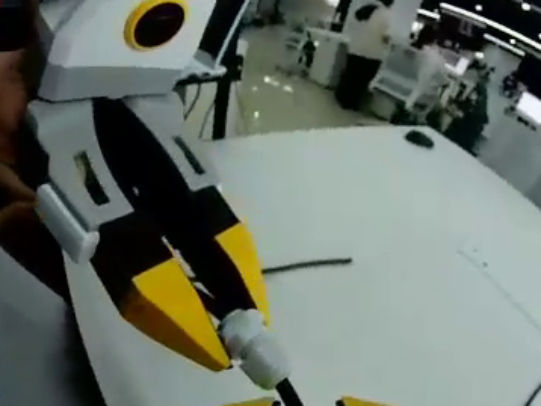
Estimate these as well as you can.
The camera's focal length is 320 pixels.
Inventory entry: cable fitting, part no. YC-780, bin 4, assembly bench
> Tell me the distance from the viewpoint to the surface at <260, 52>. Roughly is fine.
182 in.
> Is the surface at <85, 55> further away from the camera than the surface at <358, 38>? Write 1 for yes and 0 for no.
0
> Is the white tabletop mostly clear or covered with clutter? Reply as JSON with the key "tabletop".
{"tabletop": "mostly clear"}
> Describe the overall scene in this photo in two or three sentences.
A gripper with yellow-tipped fingers is working above a white tabletop. Beyond the table is a large indoor room with a shiny floor, where people can be seen near desks and equipment. The view is tilted and a little blurry.
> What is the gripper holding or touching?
A grey cable gland
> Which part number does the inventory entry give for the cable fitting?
YC-780
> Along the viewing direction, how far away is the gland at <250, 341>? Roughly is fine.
About 4 in.
